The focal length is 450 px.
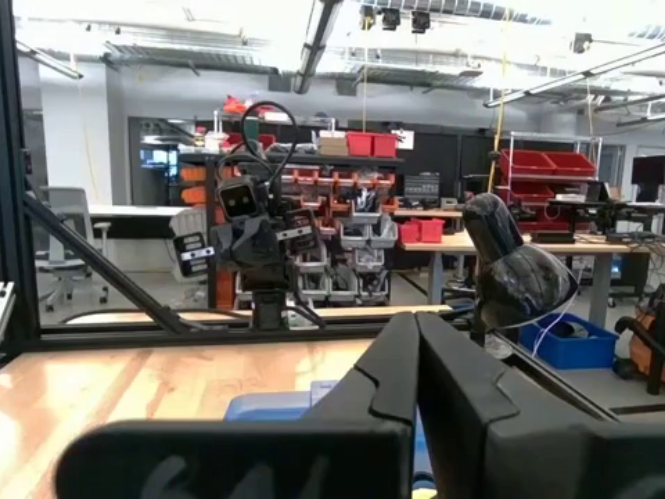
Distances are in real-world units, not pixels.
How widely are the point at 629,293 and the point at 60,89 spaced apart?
5.723m

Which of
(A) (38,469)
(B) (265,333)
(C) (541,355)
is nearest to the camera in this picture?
(A) (38,469)

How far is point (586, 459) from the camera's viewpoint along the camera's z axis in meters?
0.033

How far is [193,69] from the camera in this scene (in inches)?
191.69

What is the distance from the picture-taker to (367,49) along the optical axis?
4.440 metres

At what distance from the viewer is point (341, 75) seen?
15.581 ft

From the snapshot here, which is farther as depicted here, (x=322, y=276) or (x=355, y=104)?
(x=355, y=104)

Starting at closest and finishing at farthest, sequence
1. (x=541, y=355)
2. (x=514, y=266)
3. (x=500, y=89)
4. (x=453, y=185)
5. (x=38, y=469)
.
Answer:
(x=38, y=469) → (x=514, y=266) → (x=541, y=355) → (x=453, y=185) → (x=500, y=89)

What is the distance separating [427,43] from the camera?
173.42 inches

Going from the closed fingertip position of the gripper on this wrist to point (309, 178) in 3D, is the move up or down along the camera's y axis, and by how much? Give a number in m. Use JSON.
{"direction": "up", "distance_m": 0.369}

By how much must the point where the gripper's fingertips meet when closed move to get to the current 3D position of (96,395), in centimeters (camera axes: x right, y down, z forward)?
(-30.1, 15.6, 45.0)

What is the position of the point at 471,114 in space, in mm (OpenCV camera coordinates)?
(1559, -1507, 4893)

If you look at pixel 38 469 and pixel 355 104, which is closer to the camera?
pixel 38 469

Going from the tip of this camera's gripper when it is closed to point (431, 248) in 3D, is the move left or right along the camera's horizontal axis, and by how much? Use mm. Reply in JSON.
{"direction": "right", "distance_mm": 501}

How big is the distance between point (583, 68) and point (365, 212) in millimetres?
3691

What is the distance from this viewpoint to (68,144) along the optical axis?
4.842 meters

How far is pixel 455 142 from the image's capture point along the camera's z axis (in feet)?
13.909

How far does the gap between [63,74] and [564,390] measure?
5516 mm

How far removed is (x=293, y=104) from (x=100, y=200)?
7.452 feet

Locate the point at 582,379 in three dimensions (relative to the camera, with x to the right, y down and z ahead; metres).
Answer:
(1.354, 0.701, 2.312)

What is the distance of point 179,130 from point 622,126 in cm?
484.0

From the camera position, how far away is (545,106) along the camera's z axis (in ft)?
15.889

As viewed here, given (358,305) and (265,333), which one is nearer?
(265,333)

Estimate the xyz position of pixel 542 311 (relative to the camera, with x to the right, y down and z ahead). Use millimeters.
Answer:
(242, 71, 498)

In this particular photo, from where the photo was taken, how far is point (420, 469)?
1.268 feet

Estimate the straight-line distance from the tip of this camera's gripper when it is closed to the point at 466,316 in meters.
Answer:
0.726
